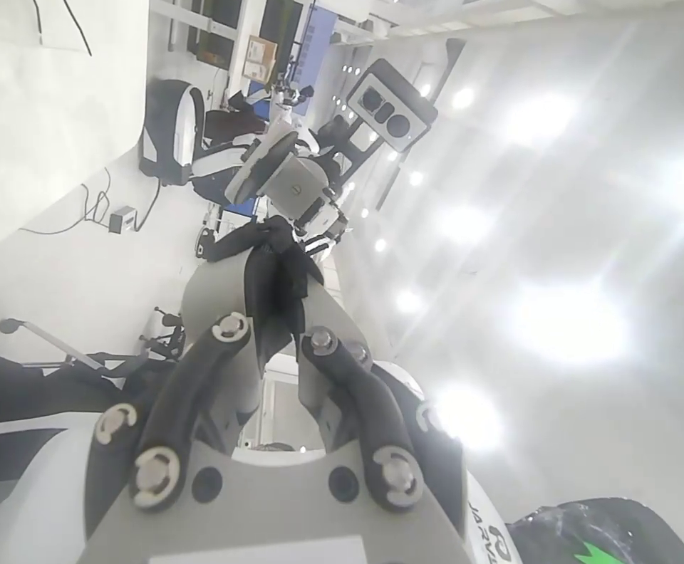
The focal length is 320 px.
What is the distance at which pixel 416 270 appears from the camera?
16.919 ft

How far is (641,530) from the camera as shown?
1.853 ft

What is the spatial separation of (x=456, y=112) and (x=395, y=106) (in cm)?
569.0

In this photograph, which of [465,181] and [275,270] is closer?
[275,270]

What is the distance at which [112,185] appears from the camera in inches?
67.14

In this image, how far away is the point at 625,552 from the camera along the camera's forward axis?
1.791 feet

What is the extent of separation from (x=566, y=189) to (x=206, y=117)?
12.716ft

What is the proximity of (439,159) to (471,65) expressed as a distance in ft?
4.790

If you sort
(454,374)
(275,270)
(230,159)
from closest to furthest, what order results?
(275,270) → (230,159) → (454,374)

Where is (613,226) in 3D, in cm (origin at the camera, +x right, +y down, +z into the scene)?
(255.7, -57.8, 362.7)

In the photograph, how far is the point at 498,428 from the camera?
4.079 m

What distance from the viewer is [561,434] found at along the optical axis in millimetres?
3703

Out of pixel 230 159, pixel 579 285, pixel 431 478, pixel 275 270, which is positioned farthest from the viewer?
pixel 579 285

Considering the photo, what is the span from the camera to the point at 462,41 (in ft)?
17.090

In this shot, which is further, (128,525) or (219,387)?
(219,387)

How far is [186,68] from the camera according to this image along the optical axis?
7.913 feet

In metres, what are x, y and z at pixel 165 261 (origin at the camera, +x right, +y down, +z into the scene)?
(-2.021, -0.239, 3.283)

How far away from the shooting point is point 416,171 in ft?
17.913

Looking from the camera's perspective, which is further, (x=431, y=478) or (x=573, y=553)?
(x=573, y=553)

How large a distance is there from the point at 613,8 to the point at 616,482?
502.1 cm

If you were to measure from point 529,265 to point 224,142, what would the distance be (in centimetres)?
358.8

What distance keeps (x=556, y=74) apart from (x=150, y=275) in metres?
5.215

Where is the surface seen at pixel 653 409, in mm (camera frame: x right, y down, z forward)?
(2479, 1010, 3254)
